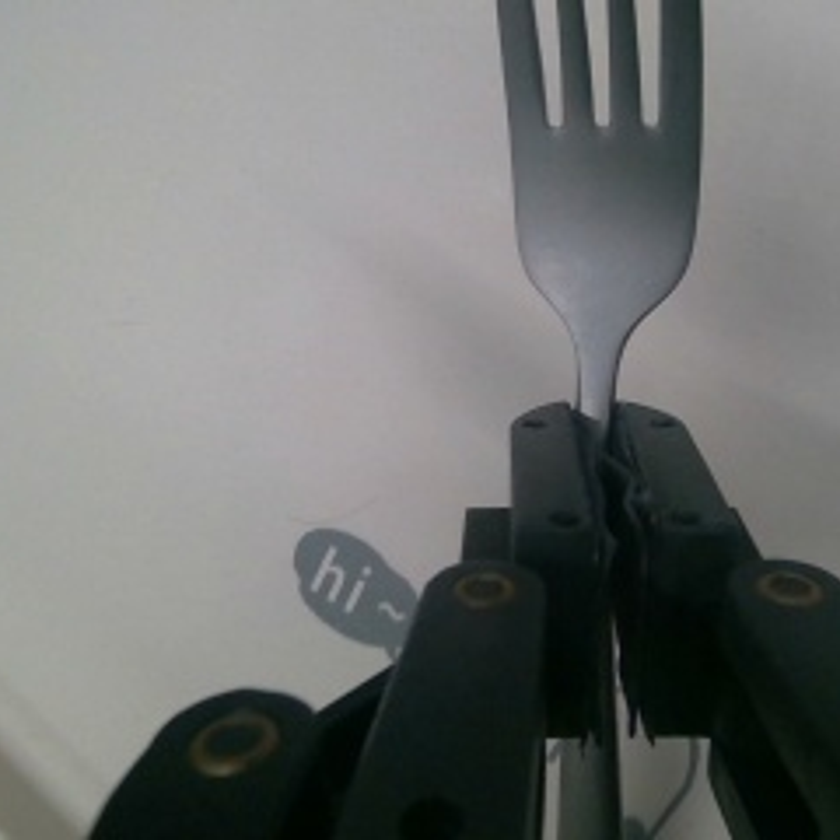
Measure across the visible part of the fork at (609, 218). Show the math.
Physical size ≈ 2.2 cm
Opposite edges: (515, 224), (693, 213)
Size in pixels = √((693 − 515)² + (224 − 213)²) = 178 px
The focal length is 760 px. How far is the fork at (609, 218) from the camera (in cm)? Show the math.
Depth = focal length × physical size ÷ size in pixels = 760 × 2.2 ÷ 178 = 9.4 cm
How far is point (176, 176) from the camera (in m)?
0.178
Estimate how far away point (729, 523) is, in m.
0.076
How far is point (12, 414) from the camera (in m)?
0.182
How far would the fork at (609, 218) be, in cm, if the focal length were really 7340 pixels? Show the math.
Depth = focal length × physical size ÷ size in pixels = 7340 × 2.2 ÷ 178 = 90.7 cm
